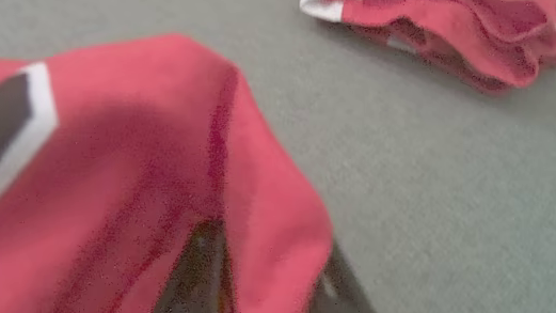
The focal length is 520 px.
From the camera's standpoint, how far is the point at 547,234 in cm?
26.9

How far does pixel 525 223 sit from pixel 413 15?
12.9 cm

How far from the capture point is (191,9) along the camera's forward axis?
35.2 cm

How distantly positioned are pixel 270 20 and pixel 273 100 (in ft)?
0.333

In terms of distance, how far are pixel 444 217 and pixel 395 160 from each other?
1.58 inches

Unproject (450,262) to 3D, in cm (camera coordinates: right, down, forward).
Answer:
(7.7, 4.7, 23.2)

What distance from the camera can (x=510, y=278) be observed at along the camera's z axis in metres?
0.238

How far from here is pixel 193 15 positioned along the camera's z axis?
0.345m

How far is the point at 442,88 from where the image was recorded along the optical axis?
14.03 inches

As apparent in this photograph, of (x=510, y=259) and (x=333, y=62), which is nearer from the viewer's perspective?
(x=510, y=259)

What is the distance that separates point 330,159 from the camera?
0.850 ft

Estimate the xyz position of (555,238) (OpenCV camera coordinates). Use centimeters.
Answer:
(14.3, 4.3, 27.0)

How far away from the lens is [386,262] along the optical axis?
0.219m

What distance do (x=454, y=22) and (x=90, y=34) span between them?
20.4cm

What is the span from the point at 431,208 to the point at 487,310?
0.055 m

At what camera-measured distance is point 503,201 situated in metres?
0.280

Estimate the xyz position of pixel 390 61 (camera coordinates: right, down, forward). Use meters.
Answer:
(0.077, -0.065, 0.367)

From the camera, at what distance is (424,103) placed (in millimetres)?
333

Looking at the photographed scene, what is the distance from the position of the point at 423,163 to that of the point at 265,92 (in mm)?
94
